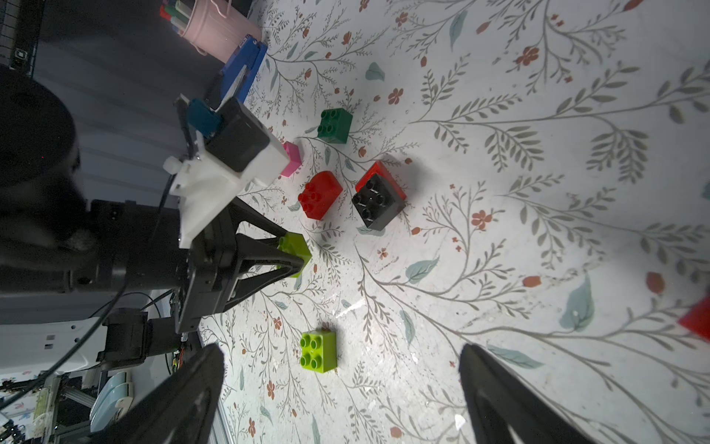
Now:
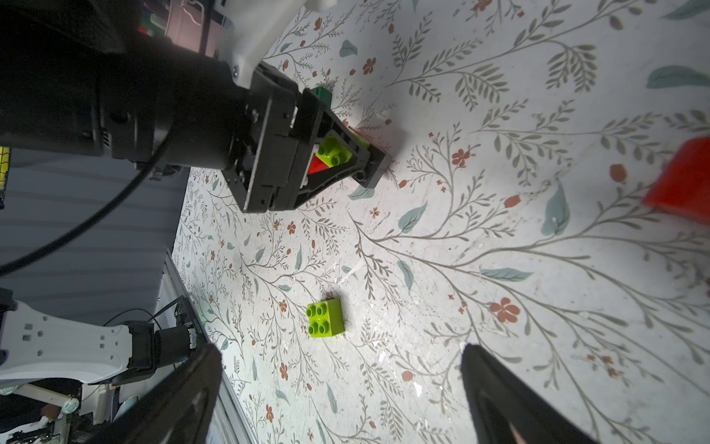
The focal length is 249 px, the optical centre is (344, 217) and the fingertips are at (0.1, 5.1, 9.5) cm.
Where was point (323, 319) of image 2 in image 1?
[317, 352]
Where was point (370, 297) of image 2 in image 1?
[367, 340]
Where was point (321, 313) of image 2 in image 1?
[315, 347]
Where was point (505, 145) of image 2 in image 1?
[531, 219]
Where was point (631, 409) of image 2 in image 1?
out of view
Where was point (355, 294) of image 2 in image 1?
[352, 332]
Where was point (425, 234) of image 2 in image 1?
[433, 291]
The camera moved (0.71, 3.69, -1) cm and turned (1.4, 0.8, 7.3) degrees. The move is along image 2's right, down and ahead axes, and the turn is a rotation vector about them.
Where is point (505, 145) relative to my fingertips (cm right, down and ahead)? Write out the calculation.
In image 1: (531, 219)
Lens distortion: small, but non-square pixels can throw off triangulation
Estimated depth ≈ 17.7 cm
Right of the camera ≈ 11.5 cm
Down from the camera ≈ -4.8 cm
Offset = (right, down, depth) - fingertips = (11.5, -4.8, 17.7) - (0.1, 5.1, 9.5) = (11.4, -9.9, 8.2) cm
Would closing now pinch that exact spot? no
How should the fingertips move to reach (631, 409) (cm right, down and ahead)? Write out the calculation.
In image 1: out of view, so can't triangulate
Estimated depth ≈ 12.8 cm
Right of the camera ≈ 14.8 cm
Down from the camera ≈ 9.2 cm
Offset = (right, down, depth) - fingertips = (14.8, 9.2, 12.8) - (0.1, 5.1, 9.5) = (14.7, 4.1, 3.3) cm
Would closing now pinch that exact spot? no
